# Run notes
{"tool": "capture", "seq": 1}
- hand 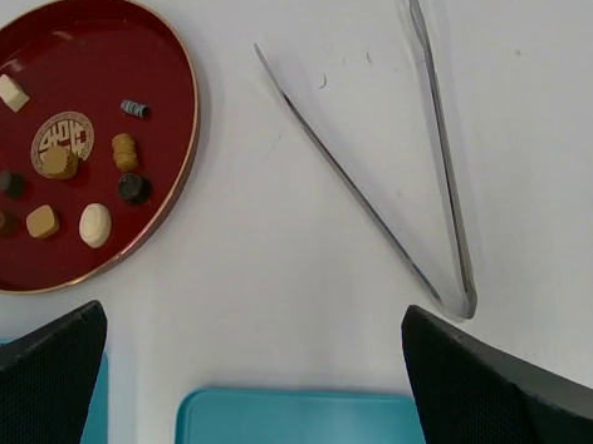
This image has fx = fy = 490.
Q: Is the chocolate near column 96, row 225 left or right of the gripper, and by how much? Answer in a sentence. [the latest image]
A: Measured sideways from the fingers, the position of the chocolate near column 96, row 225 is 5.5 inches to the left.
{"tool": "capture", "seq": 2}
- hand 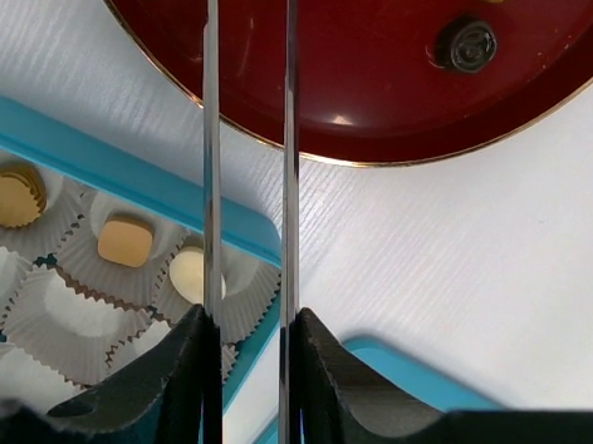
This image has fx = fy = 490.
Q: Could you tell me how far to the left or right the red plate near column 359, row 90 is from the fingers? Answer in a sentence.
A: The TCP must translate sideways to align with the red plate near column 359, row 90, by 2.1 inches to the right.
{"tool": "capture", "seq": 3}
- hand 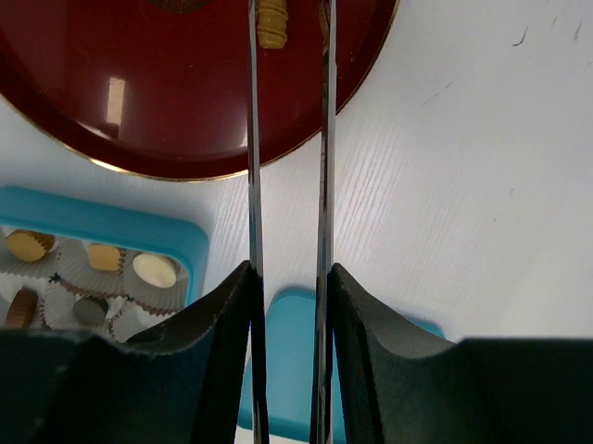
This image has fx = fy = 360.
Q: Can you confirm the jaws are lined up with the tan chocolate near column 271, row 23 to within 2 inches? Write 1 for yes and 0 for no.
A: 1
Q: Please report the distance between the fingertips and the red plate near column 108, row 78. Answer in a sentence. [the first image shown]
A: The Euclidean distance from the gripper fingertips to the red plate near column 108, row 78 is 15.8 inches.
